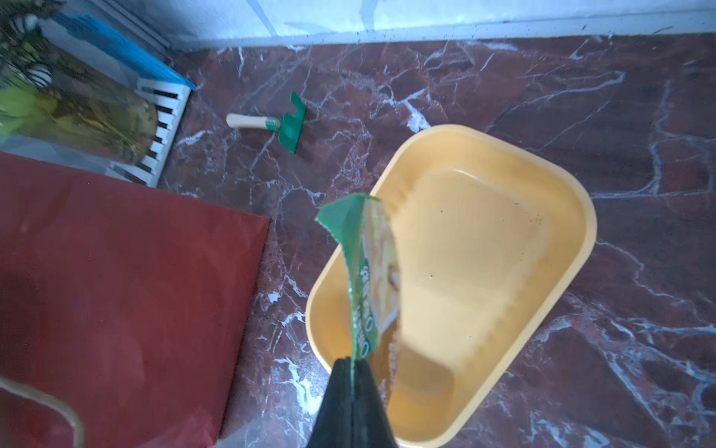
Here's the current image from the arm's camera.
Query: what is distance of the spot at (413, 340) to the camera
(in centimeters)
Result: Approximately 27.0 cm
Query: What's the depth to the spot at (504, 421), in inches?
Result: Approximately 9.1 in
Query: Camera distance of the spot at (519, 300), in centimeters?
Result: Approximately 23.5 cm
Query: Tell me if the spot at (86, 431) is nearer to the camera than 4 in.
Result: No
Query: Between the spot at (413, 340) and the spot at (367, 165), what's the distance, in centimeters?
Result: Approximately 20.3 cm
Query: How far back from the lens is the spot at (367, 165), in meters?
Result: Approximately 0.332 m
